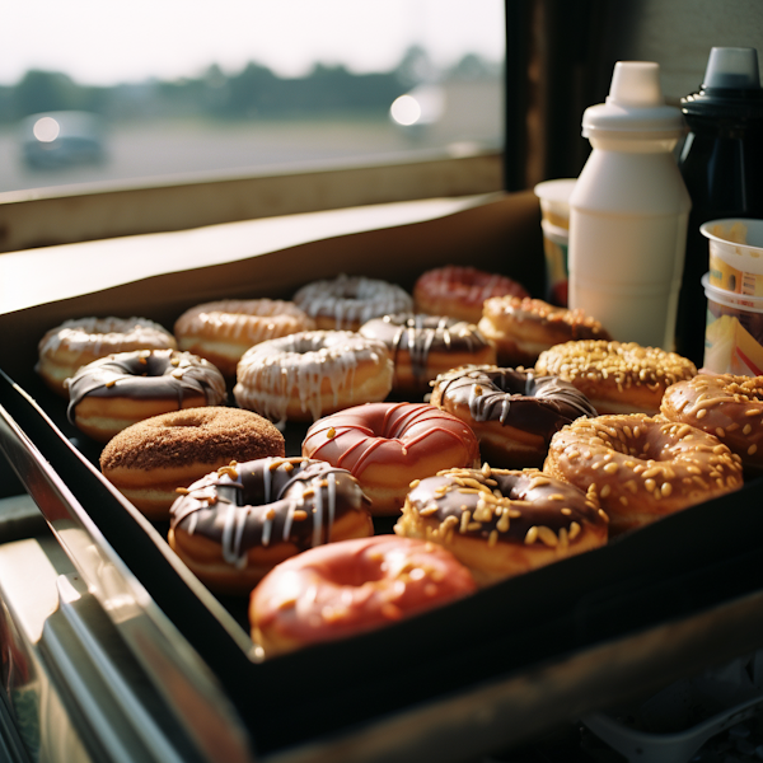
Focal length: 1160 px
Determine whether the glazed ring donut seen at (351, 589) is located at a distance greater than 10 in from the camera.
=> Yes.
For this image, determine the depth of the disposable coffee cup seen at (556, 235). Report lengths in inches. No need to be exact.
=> 31
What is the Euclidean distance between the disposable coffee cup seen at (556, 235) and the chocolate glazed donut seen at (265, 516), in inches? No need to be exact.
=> 14
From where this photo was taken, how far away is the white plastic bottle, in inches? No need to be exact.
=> 27
